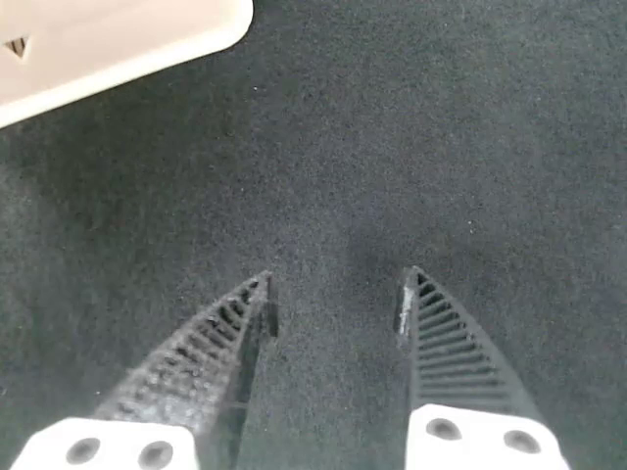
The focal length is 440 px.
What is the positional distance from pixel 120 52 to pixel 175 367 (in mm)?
136

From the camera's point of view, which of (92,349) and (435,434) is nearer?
(435,434)

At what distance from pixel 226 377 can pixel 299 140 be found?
0.109m

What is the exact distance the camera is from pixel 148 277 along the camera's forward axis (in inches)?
6.69

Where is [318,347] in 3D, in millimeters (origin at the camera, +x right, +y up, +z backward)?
(4, -43, -161)

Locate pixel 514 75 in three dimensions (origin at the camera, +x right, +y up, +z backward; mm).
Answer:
(81, 60, -175)

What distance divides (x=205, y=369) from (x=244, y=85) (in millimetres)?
126

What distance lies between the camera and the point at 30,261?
17.5cm

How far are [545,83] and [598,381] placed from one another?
111mm

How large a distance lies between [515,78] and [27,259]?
204mm

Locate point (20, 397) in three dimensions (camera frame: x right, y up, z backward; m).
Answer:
(-0.107, -0.062, -0.165)

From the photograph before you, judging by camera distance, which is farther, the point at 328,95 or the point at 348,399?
the point at 328,95

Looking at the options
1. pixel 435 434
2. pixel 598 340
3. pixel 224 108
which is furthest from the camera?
pixel 224 108

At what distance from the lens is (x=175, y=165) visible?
0.178m

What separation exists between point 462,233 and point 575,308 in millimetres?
46

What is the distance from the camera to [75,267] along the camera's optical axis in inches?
6.81

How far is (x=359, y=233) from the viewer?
16.8 cm

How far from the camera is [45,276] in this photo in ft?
0.568

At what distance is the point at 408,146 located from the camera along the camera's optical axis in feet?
0.566

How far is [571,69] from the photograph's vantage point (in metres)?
0.173

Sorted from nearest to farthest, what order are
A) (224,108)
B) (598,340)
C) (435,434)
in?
1. (435,434)
2. (598,340)
3. (224,108)

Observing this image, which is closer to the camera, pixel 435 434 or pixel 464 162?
pixel 435 434

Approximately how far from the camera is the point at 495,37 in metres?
0.178
